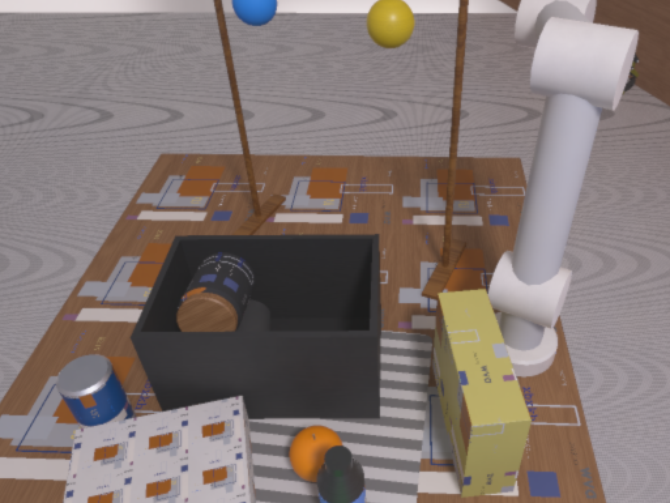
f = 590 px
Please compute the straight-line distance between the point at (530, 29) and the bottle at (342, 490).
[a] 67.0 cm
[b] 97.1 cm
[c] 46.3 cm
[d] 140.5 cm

[a]

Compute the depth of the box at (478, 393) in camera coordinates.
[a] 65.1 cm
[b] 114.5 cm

[a]

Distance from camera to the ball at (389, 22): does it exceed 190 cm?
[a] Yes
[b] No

[b]

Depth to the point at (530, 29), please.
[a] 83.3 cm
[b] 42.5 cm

[a]

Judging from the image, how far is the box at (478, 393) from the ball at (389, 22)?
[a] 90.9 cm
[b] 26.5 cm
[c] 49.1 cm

[c]

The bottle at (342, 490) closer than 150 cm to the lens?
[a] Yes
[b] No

[a]

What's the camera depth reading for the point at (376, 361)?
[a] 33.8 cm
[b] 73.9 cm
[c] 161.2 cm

[b]

